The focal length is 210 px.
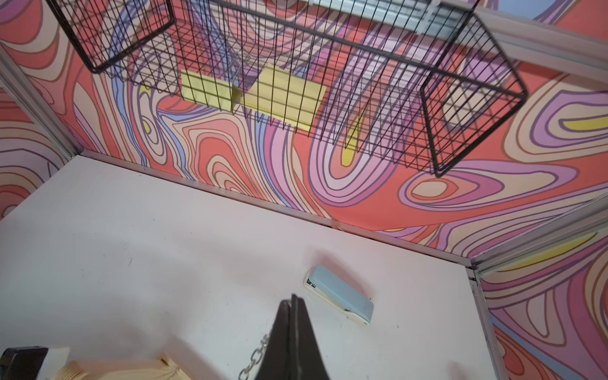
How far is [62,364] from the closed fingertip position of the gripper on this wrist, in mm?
330

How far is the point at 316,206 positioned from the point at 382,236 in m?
0.20

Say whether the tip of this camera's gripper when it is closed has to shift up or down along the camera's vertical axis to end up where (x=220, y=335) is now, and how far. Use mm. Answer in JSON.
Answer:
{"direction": "down", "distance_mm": 211}

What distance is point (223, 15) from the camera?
29.5 cm

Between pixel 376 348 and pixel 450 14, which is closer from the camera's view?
pixel 450 14

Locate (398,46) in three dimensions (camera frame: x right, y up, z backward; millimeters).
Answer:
(153, 194, -309)

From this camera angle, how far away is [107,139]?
1.887 ft

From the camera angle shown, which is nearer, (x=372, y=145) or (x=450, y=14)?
(x=450, y=14)

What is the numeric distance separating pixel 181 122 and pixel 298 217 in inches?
14.26

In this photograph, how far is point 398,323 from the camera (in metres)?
0.47

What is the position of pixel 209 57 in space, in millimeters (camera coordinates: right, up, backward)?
(-143, 210, -362)

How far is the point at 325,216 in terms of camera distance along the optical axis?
23.98 inches

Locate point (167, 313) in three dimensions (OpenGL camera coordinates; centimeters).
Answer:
(-24.7, -22.6, -41.7)

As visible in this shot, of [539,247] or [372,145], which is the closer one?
[372,145]

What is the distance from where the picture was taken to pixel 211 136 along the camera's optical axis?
492 millimetres

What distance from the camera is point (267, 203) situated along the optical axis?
23.87 inches

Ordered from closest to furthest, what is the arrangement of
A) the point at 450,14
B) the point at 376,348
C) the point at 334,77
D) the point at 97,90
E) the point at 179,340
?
the point at 450,14 → the point at 334,77 → the point at 179,340 → the point at 376,348 → the point at 97,90

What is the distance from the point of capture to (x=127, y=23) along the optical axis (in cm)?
35.7

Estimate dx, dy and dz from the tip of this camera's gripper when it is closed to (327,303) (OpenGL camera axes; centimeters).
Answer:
(7.3, -18.2, -37.2)

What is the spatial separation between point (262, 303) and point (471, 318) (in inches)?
19.04

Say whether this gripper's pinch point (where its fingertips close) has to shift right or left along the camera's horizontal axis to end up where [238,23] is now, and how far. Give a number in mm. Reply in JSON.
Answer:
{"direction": "left", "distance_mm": 84}

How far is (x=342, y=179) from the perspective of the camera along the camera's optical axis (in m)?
0.50

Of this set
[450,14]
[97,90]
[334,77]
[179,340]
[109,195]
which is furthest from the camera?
[109,195]

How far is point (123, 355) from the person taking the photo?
37.3 cm

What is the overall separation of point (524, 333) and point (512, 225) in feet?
0.72

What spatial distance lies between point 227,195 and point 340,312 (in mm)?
395

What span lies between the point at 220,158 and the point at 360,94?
1.167 ft
